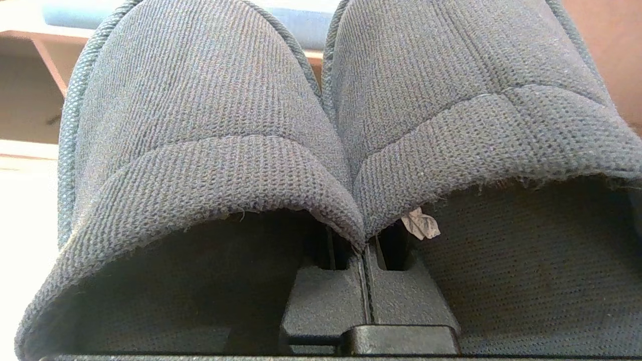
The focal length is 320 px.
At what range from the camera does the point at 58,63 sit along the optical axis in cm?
67.0

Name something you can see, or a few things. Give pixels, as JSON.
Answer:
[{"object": "slippers", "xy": [321, 130]}]

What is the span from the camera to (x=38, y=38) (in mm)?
635

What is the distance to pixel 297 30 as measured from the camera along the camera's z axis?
0.633m
